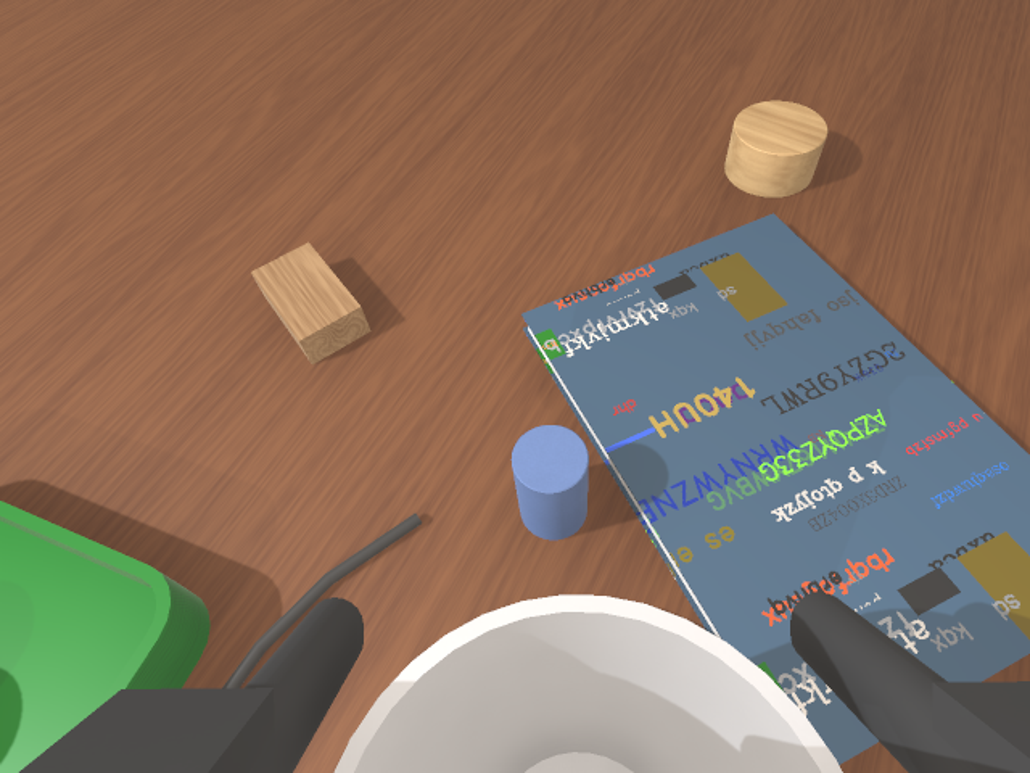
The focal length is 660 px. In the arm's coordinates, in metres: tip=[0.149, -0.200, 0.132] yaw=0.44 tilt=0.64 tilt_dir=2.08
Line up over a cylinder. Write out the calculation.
Cylinder: at (551, 480)
Where the gripper would land, going straight down: (576, 688)
Gap right in the picture ≈ -0.004 m
Gap up in the picture ≈ 0.052 m
Picture right, in the arm's axes = (cos(yaw), sin(yaw)) = (cos(0.44), sin(0.44)) = (0.905, 0.426)
Picture up, in the arm's axes = (-sin(yaw), cos(yaw)) = (-0.426, 0.905)
Move = gap right × picture right + gap up × picture up = -0.004 × (0.905, 0.426) + 0.052 × (-0.426, 0.905) = (-0.026, 0.045) m
Goal = tip + move = (0.149, -0.200) + (-0.026, 0.045) = (0.123, -0.155) m
Distance to move = √((-0.026)² + 0.045²) = 0.052 m
Already lined up (within 0.02 m)? 0.052 ≥ 0.02, so no
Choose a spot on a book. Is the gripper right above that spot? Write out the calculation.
Book: at (799, 459)
Where the gripper would land, going straight down: (576, 688)
Gap right in the picture ≈ 0.082 m
Gap up in the picture ≈ 0.070 m
Picture right, in the arm's axes = (cos(yaw), sin(yaw)) = (cos(0.44), sin(0.44)) = (0.905, 0.426)
Picture up, in the arm's axes = (-sin(yaw), cos(yaw)) = (-0.426, 0.905)
Move = gap right × picture right + gap up × picture up = 0.082 × (0.905, 0.426) + 0.070 × (-0.426, 0.905) = (0.044, 0.098) m
Goal = tip + move = (0.149, -0.200) + (0.044, 0.098) = (0.193, -0.102) m
Distance to move = √(0.044² + 0.098²) = 0.107 m
Lined up (within 0.02 m)? 0.107 ≥ 0.02, so no
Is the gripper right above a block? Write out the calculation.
Block: at (311, 303)
Where the gripper would land, going straight down: (576, 688)
Gap right in the picture ≈ -0.105 m
Gap up in the picture ≈ 0.151 m
Picture right, in the arm's axes = (cos(yaw), sin(yaw)) = (cos(0.44), sin(0.44)) = (0.905, 0.426)
Picture up, in the arm's axes = (-sin(yaw), cos(yaw)) = (-0.426, 0.905)
Move = gap right × picture right + gap up × picture up = -0.105 × (0.905, 0.426) + 0.151 × (-0.426, 0.905) = (-0.159, 0.092) m
Goal = tip + move = (0.149, -0.200) + (-0.159, 0.092) = (-0.010, -0.108) m
Distance to move = √((-0.159)² + 0.092²) = 0.184 m
Lined up (within 0.02 m)? 0.184 ≥ 0.02, so no
